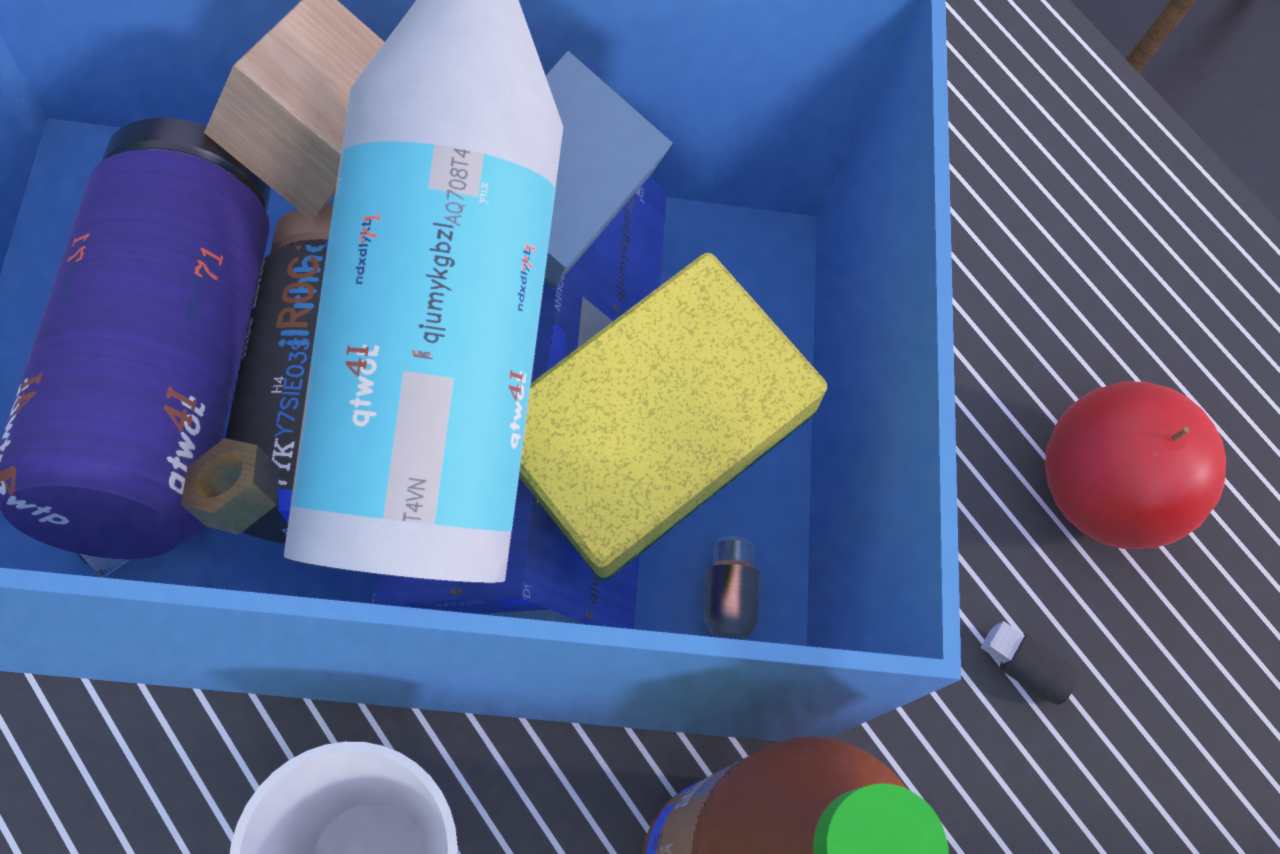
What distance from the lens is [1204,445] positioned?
0.511 metres

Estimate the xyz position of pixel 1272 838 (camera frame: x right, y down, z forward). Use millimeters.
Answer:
(271, 176, 523)

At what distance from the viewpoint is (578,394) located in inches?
16.38

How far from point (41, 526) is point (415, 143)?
0.591 ft

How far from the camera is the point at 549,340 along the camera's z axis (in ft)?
1.483

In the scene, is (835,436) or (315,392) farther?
(835,436)

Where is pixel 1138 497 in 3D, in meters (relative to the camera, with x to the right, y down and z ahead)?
(0.208, 0.029, 0.508)

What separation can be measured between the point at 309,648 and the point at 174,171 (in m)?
0.176

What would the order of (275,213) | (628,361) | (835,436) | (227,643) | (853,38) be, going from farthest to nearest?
(275,213) > (835,436) > (853,38) > (628,361) > (227,643)

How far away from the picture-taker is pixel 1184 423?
513 millimetres

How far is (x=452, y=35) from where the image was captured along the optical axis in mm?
354

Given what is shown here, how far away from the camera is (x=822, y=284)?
0.574m

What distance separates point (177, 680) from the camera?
1.559 ft

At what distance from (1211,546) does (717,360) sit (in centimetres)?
29.3

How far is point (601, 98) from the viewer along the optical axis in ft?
1.379

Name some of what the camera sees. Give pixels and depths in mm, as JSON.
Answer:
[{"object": "sponge", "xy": [661, 414], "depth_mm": 414}, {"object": "jar", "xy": [136, 345], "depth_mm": 393}]

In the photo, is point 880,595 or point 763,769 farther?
point 880,595

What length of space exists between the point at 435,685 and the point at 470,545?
113mm
